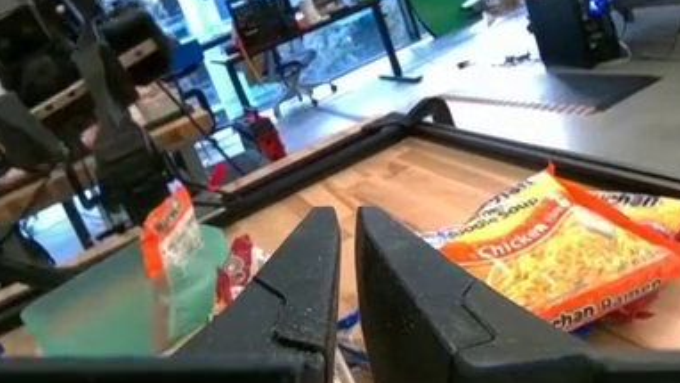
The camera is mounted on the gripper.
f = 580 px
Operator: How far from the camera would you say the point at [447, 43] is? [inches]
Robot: around 158.9 in
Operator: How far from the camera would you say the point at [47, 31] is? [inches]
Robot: around 16.1 in
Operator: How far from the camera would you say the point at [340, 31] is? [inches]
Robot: around 144.1 in
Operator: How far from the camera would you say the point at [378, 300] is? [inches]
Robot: around 3.5 in
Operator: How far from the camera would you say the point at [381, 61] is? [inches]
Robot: around 149.1 in
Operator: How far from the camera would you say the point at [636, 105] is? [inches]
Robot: around 100.0 in
